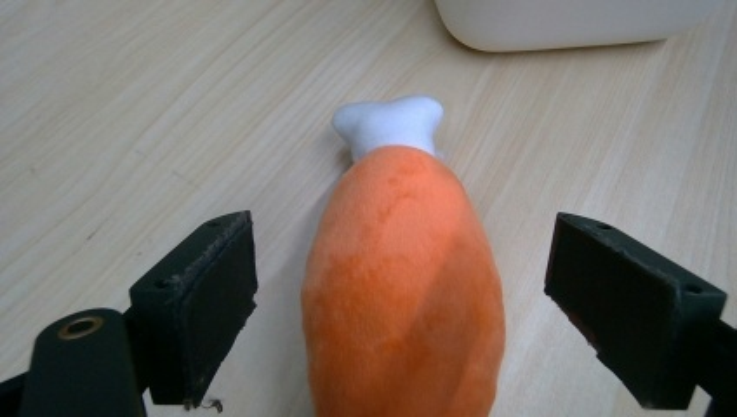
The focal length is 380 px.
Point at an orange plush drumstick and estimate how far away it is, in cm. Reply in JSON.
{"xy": [404, 285], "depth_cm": 12.4}
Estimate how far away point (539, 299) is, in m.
0.176
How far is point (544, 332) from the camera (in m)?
0.170
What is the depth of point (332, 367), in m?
0.120
